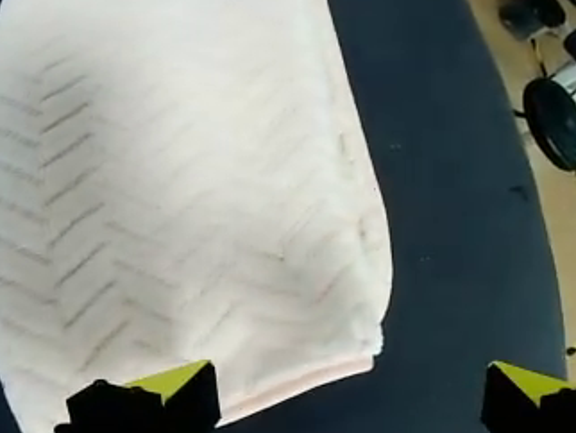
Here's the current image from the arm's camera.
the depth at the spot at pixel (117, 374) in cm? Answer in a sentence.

The spot at pixel (117, 374) lies at roughly 15.5 cm from the camera.

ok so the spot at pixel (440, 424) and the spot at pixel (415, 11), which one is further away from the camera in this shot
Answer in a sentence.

Between the spot at pixel (440, 424) and the spot at pixel (415, 11), the greater distance from the camera belongs to the spot at pixel (415, 11).

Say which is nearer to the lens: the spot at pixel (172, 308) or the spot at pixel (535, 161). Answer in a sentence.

The nearer to the camera, of the spot at pixel (172, 308) and the spot at pixel (535, 161), is the spot at pixel (172, 308).

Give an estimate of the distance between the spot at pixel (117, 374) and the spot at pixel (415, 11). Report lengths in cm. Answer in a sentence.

distance from the spot at pixel (117, 374) to the spot at pixel (415, 11) is roughly 31.9 cm

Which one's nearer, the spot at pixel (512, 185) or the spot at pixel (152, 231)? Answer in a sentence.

Of the spot at pixel (512, 185) and the spot at pixel (152, 231), the one in front from the camera's view is the spot at pixel (152, 231).

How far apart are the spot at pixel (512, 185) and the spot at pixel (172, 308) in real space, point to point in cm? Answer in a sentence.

The 3D distance between the spot at pixel (512, 185) and the spot at pixel (172, 308) comes to 24.3 cm.

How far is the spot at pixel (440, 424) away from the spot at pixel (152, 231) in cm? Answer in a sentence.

As the crow flies, the spot at pixel (440, 424) to the spot at pixel (152, 231) is 19.6 cm.

